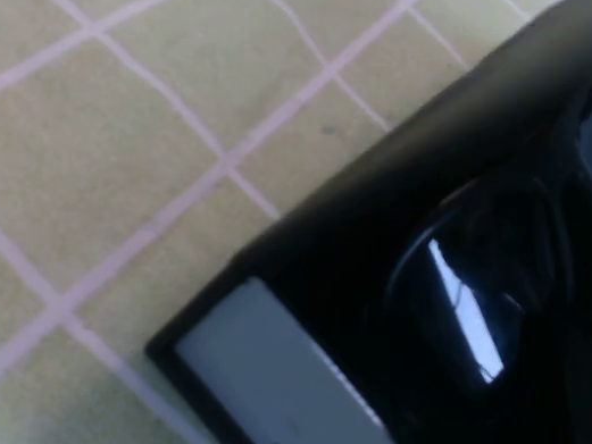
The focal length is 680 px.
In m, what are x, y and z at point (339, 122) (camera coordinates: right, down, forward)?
(0.011, -0.025, 0.170)

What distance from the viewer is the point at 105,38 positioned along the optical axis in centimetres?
14.5

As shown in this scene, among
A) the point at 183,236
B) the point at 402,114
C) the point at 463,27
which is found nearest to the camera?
the point at 183,236

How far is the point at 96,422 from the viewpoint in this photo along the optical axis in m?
0.110

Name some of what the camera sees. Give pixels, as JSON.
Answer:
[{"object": "black glasses", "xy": [472, 276]}, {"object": "case", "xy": [328, 214]}]

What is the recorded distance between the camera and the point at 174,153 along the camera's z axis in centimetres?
14.0

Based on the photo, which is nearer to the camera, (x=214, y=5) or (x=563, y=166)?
(x=563, y=166)

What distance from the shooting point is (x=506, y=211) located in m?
0.112

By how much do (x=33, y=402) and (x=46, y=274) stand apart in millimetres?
21

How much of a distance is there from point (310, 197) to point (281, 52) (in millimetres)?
42

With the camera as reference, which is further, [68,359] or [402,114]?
[402,114]

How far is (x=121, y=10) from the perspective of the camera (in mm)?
151

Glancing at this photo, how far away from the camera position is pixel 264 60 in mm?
165

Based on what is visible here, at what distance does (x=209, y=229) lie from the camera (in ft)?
0.450

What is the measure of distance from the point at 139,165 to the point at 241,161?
23 millimetres

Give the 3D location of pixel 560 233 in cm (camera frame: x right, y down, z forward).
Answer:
(4.4, 0.2, 11.4)

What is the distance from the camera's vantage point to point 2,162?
12.2 centimetres

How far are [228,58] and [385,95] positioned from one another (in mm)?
46
